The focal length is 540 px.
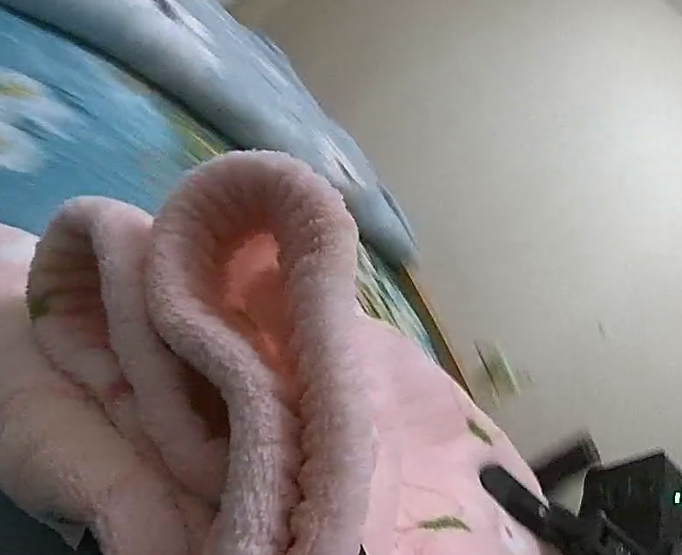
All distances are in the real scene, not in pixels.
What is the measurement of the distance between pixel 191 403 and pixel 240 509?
27 millimetres

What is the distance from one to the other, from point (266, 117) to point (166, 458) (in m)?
0.719

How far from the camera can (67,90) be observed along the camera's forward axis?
16.95 inches

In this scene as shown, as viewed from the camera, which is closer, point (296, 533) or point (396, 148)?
point (296, 533)

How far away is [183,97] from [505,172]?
206.5cm

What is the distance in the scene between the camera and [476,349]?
2.300m

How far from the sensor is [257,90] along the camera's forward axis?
77.5 centimetres

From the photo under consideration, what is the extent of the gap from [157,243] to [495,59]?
289.4 cm

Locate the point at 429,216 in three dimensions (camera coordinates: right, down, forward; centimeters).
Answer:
(42.4, -29.6, 255.5)

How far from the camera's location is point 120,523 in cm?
8.7

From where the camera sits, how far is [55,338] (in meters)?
0.121

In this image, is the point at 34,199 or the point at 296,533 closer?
the point at 296,533

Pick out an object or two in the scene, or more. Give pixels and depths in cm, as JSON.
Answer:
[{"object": "folded pink fleece garment", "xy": [204, 468], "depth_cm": 9.5}, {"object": "cream wall", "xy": [600, 203], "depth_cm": 223.1}]

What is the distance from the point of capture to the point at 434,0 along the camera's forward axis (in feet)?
9.369

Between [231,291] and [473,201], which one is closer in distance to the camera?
[231,291]

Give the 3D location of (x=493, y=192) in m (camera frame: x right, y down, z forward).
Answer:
(0.718, -0.409, 2.450)

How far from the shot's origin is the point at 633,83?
89.71 inches

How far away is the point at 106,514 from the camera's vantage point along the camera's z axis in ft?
0.288
